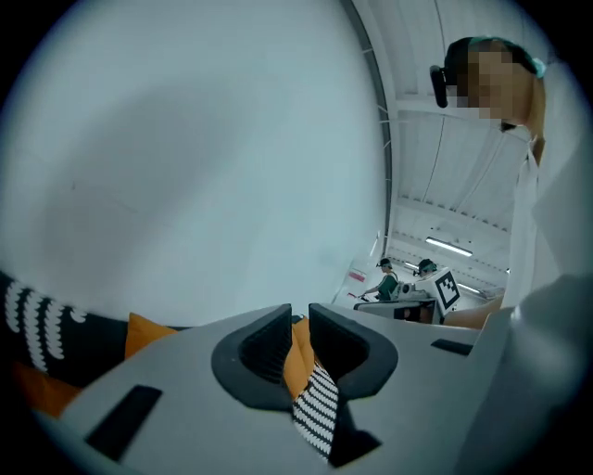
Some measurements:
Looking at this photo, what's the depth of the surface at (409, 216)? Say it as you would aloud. two thousand five hundred ninety-three millimetres
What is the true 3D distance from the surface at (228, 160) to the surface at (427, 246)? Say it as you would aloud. four thousand six hundred thirty-two millimetres
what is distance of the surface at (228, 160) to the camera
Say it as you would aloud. three hundred twenty-five millimetres
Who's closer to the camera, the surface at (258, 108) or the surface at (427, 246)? the surface at (258, 108)
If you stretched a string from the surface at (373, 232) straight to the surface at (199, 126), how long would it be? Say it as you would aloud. two thousand four hundred fifty millimetres
